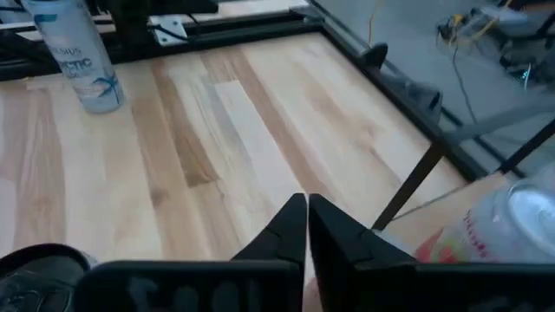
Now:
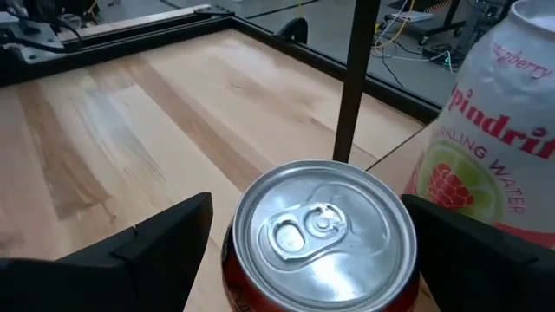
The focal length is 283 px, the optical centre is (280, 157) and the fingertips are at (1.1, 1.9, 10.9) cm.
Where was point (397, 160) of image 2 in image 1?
[433, 213]
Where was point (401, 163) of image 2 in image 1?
[435, 218]
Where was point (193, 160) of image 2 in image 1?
[277, 163]
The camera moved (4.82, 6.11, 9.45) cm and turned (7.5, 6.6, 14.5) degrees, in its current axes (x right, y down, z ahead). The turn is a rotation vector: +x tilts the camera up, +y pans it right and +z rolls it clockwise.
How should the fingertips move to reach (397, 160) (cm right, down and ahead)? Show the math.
In image 1: (433, 213)
Lens distortion: small
With the camera's turn undone = (433, 213) rotated by (-7.5, -6.6, -14.5) degrees = (410, 213)
Parallax in y = 213 - 160 = 53 px
Pixels from centre = 213 - 157 = 56 px
Depth = (focal length · move down - pixels from centre · move ahead) / parallax = (283 · 6.11 - 56 · 9.45) / 53 = (1729.13 - 529.2) / 53 = 1199.93 / 53 = 22.6 cm
Right of the camera = (x - centre x) · depth / focal length = (397 - 280) · 22.6 / 283 = 9.3 cm
Down from the camera = (y - centre y) · depth / focal length = (160 - 157) · 22.6 / 283 = 0.2 cm
From the fingertips = (right, down, depth) - fingertips = (9.3, 0.2, 22.6) - (1.1, 1.9, 10.9) = (8.2, -1.7, 11.7) cm
Between the fingers? no
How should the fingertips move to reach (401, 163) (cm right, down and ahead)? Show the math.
In image 1: (435, 218)
Lens distortion: small
With the camera's turn undone = (435, 218) rotated by (-7.5, -6.6, -14.5) degrees = (413, 217)
Parallax in y = 217 - 163 = 54 px
Pixels from centre = 217 - 157 = 60 px
Depth = (focal length · move down - pixels from centre · move ahead) / parallax = (283 · 6.11 - 60 · 9.45) / 54 = (1729.13 - 567) / 54 = 1162.13 / 54 = 21.5 cm
Right of the camera = (x - centre x) · depth / focal length = (401 - 280) · 21.5 / 283 = 9.2 cm
Down from the camera = (y - centre y) · depth / focal length = (163 - 157) · 21.5 / 283 = 0.5 cm
From the fingertips = (right, down, depth) - fingertips = (9.2, 0.5, 21.5) - (1.1, 1.9, 10.9) = (8.1, -1.4, 10.6) cm
Between the fingers? no
